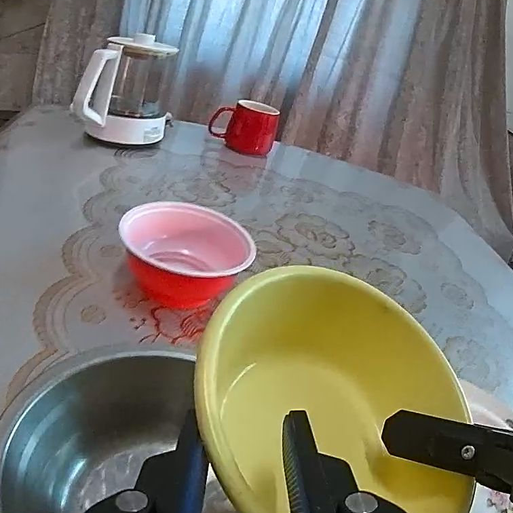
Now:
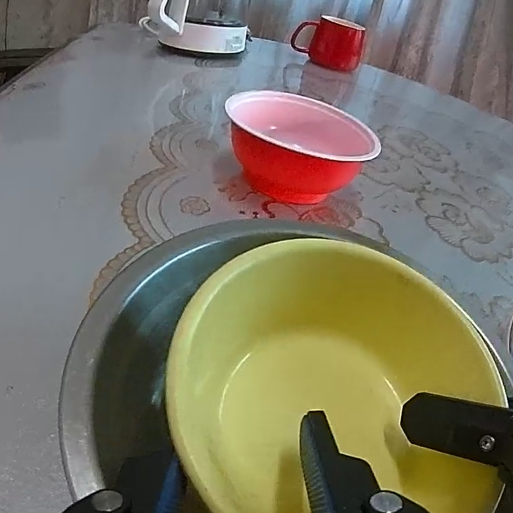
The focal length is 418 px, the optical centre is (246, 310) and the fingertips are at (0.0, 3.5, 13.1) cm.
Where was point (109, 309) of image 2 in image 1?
[11, 420]
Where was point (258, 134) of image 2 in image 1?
[142, 254]
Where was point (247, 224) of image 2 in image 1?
[126, 345]
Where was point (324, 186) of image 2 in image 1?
[203, 295]
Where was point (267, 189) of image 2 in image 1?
[155, 297]
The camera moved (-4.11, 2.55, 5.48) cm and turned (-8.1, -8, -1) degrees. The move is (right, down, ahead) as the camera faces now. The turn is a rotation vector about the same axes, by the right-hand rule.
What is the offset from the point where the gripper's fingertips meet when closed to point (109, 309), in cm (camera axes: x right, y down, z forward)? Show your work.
In image 1: (11, 420)
Lens distortion: too large to triangulate
Estimated depth ≈ 13.4 cm
Right of the camera ≈ -4.6 cm
Down from the camera ≈ 0.0 cm
Offset = (right, down, depth) - fingertips = (-4.6, 0.0, 13.4) - (0.0, 3.5, 13.1) = (-4.6, -3.5, 0.3) cm
Between the fingers? no
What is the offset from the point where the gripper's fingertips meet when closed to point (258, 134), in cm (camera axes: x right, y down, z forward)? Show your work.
In image 1: (142, 254)
Lens distortion: too large to triangulate
Estimated depth ≈ 24.5 cm
Right of the camera ≈ 0.7 cm
Down from the camera ≈ -11.1 cm
Offset = (right, down, depth) - fingertips = (0.7, -11.1, 24.5) - (0.0, 3.5, 13.1) = (0.7, -14.6, 11.4) cm
Between the fingers? no
